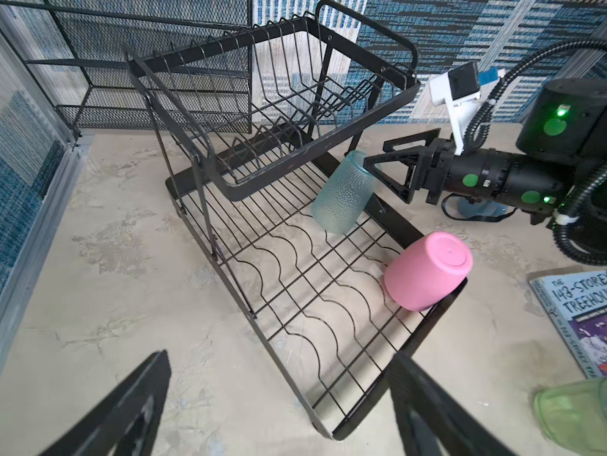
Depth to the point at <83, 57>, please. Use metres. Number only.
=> 0.430
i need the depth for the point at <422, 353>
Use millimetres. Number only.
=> 393
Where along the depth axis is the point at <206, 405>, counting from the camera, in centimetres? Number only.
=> 31.4
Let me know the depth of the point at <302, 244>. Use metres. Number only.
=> 0.437
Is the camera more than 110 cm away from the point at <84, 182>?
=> No.
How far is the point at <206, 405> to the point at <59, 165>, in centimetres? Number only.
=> 55.1
